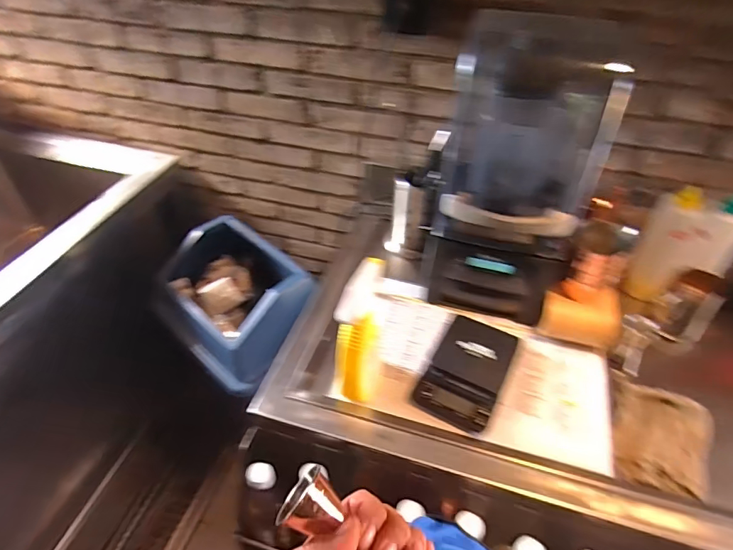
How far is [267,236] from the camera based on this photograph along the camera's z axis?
1.313m

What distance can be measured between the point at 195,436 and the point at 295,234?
0.708 m

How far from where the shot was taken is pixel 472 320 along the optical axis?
2.613 feet

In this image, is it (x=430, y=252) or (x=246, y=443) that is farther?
(x=430, y=252)

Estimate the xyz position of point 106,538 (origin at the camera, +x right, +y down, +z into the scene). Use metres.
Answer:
(-0.708, 0.718, 1.246)

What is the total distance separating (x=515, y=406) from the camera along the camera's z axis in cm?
70.1

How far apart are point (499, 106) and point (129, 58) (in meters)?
0.885

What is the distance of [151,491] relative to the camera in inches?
52.67

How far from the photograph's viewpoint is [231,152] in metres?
1.188

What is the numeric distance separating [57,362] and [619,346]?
1.176 metres

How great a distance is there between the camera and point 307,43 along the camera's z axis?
37.17 inches

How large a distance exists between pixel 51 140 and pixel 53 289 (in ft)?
2.553

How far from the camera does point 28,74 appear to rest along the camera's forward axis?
118.6 cm

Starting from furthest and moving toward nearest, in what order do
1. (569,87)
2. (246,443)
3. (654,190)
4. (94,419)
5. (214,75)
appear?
(94,419) > (214,75) > (654,190) > (246,443) > (569,87)

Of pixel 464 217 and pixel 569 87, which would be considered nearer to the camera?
pixel 569 87

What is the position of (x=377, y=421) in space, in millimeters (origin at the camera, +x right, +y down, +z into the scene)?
(17, 224, 699)

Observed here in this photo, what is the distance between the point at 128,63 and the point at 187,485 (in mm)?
1187

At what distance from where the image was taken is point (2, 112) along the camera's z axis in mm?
1326

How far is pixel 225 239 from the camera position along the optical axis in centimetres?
138.7

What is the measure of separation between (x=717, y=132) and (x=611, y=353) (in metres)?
0.441

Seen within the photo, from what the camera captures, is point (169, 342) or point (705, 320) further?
point (169, 342)

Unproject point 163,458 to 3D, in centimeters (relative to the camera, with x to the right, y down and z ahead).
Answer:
(-60.3, 54.6, 136.2)

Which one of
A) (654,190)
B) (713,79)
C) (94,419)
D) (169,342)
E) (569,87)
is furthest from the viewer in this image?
(169,342)
